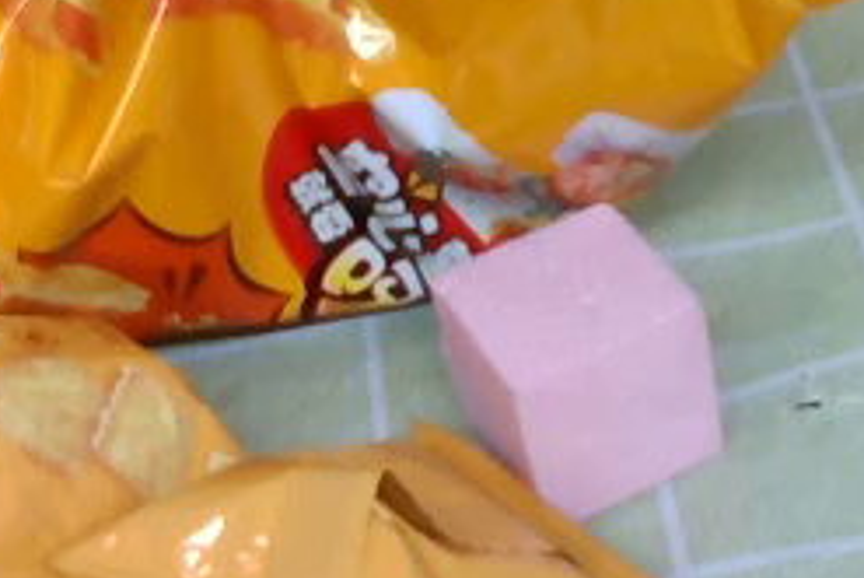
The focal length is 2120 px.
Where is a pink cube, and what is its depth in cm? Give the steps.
Pixel: (582, 359)
Edges: (528, 237), (643, 489)
Apparent size = √((643 - 528)² + (489 - 237)²) = 277 px
True size ≈ 4.7 cm
Depth = focal length · true size / apparent size = 2120 · 4.7 / 277 = 36.0 cm
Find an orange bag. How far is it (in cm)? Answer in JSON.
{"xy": [316, 5], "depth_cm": 37.0}
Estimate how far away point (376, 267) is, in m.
0.395
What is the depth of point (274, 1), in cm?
37.0
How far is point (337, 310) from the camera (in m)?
0.398
